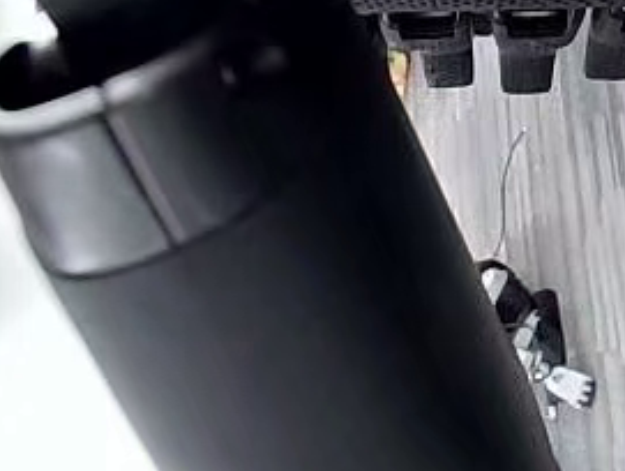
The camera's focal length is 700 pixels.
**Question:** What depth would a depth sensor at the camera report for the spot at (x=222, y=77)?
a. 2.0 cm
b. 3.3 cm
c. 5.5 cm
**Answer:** c

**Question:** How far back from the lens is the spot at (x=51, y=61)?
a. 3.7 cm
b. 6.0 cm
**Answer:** b

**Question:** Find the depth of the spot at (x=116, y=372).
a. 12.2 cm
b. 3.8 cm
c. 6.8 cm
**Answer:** c

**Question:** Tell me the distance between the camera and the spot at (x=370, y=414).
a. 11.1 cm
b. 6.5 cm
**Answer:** b

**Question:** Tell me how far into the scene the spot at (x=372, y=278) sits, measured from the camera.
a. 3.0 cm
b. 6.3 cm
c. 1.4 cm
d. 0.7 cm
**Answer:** b

